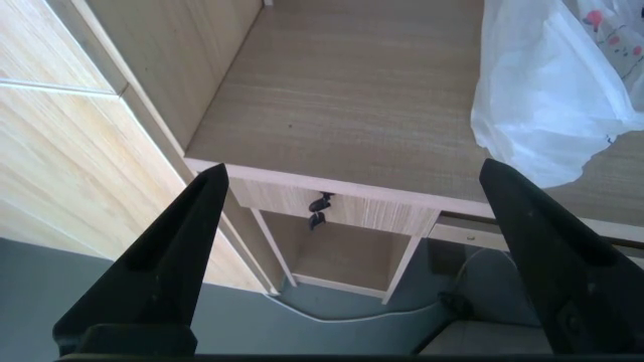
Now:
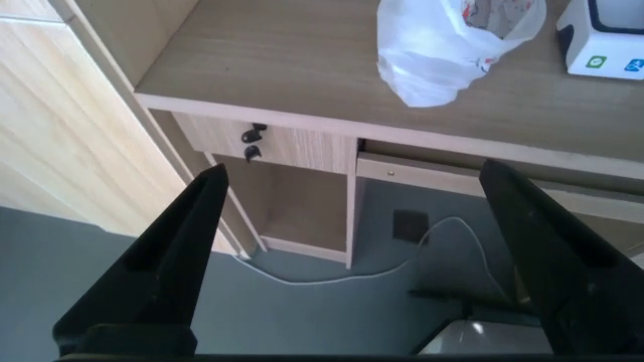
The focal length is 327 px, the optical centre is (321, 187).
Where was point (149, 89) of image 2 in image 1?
[201, 154]
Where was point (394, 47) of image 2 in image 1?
[521, 125]
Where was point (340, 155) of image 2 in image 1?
[416, 221]
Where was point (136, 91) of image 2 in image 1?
[186, 155]
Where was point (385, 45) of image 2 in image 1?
[506, 121]
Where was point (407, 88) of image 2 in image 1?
[527, 169]
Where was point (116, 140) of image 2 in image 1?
[155, 199]
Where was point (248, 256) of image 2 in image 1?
[277, 292]
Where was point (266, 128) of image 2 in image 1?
[334, 194]
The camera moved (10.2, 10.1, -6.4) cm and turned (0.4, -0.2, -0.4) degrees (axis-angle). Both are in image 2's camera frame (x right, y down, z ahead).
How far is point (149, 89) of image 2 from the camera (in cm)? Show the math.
Match in image 1: (201, 154)
Lens distortion: small
Without the rotation = (201, 154) rotated by (-0.4, 0.2, 0.4) degrees = (203, 156)
Disparity in y = 156 - 89 = 67 px
Pixels from centre = 156 - 187 = -31 px
Depth = (focal length × move down - pixels from centre × move ahead) / disparity = (327 × 10.1 - (-31) × (-6.4)) / 67 = (3302.7 - 198.4) / 67 = 3104.3 / 67 = 46.3 cm
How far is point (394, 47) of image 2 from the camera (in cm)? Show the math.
Match in image 1: (521, 125)
Lens distortion: small
Without the rotation = (521, 125) rotated by (-0.4, 0.2, 0.4) degrees = (523, 129)
Disparity in x = 523 - 394 = 129 px
Pixels from centre = 523 - 321 = 202 px
Depth = (focal length × move right - pixels from centre × move ahead) / disparity = (327 × 10.2 - 202 × (-6.4)) / 129 = (3335.4 - (-1292.8)) / 129 = 4628.2 / 129 = 35.9 cm
